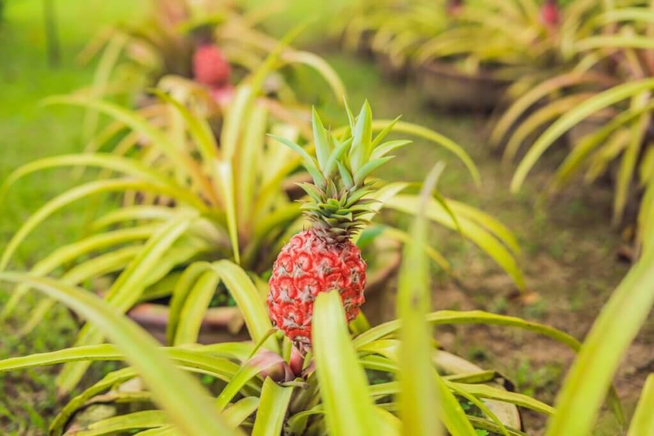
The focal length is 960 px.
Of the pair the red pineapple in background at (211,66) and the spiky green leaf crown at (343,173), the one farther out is the red pineapple in background.
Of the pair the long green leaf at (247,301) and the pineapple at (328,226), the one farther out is the long green leaf.
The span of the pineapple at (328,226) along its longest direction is 24.1cm.
